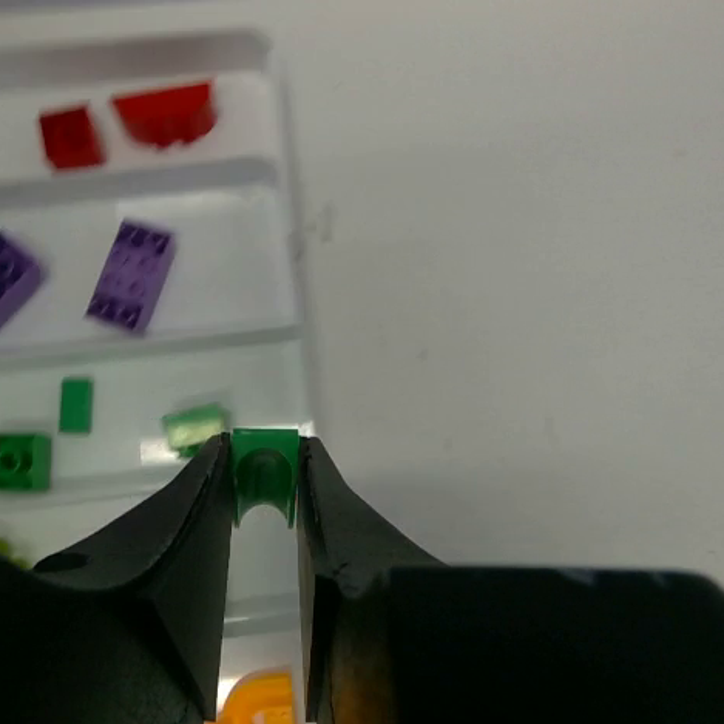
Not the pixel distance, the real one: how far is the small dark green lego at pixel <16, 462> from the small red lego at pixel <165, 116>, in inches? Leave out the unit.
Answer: 8.7
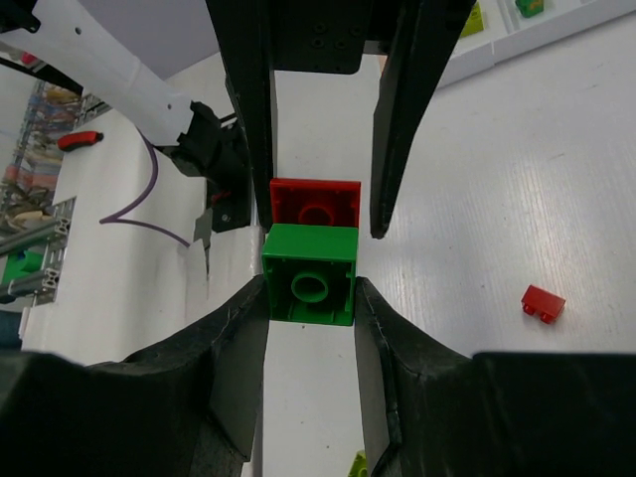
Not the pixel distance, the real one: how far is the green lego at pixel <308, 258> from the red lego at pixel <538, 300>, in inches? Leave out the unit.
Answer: 12.0
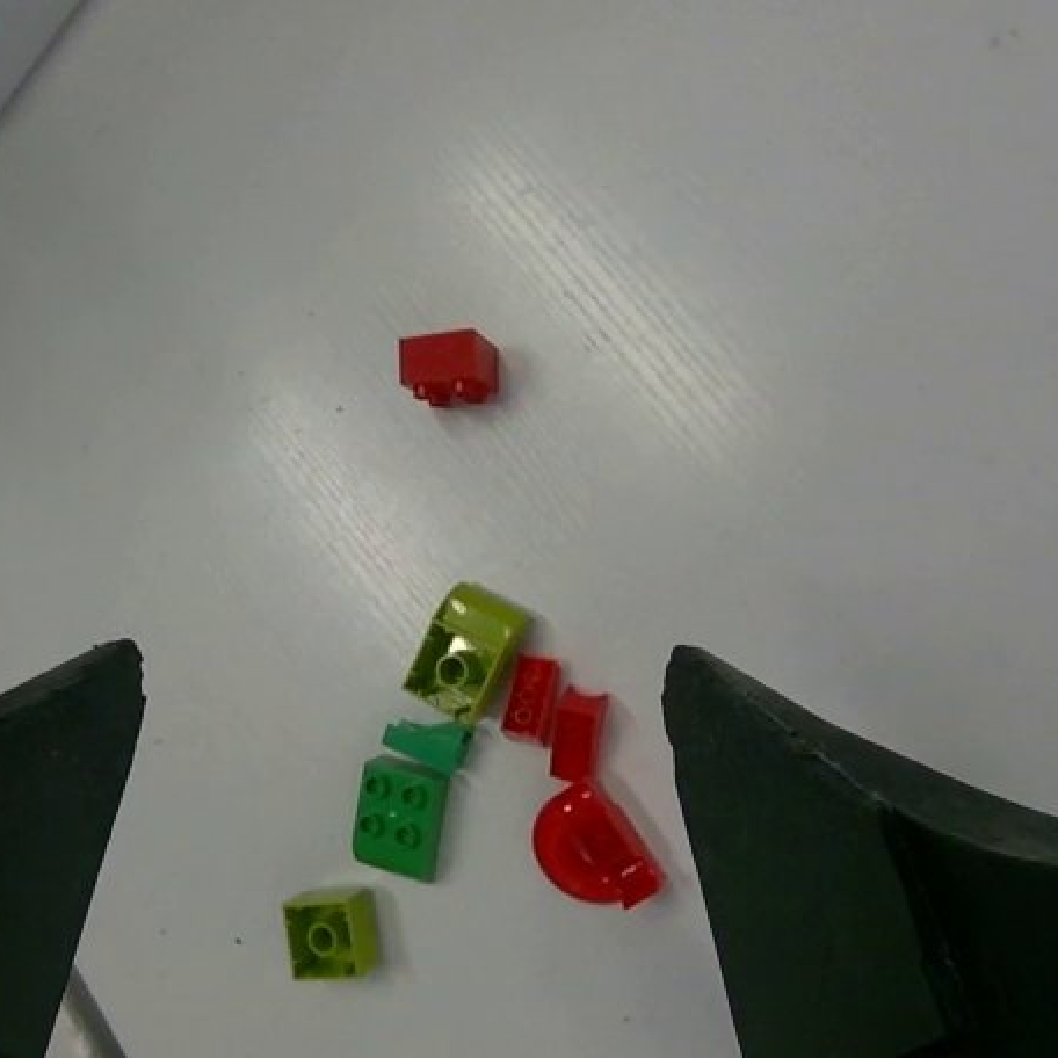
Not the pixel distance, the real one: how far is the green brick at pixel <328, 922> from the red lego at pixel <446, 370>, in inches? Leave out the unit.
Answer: 9.0
